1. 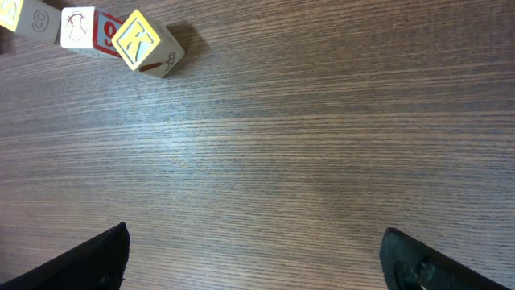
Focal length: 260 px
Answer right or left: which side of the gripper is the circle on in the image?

Left

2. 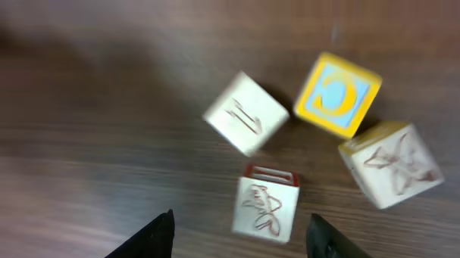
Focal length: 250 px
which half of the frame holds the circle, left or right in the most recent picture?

Right

